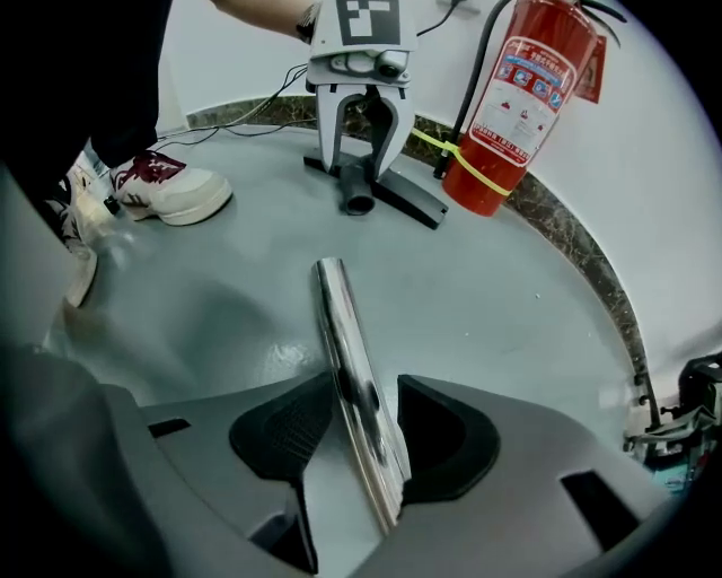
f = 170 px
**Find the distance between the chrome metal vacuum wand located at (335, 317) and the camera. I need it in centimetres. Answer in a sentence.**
Its depth is about 13.2 centimetres.

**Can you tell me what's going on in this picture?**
A gripper in the foreground holds a shiny metal tube while a second gripper near a wall holds a dark, wide-ended attachment, with a person's legs and a fire extinguisher nearby.

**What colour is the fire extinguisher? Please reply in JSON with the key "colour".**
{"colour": "red"}

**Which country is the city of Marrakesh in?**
Marrakesh is in Morocco.

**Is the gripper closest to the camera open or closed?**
Partly open, around a tube

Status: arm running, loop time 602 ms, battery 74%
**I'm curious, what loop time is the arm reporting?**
The reported loop time is 602 ms.

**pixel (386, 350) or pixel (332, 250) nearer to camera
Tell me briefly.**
Going with pixel (386, 350).

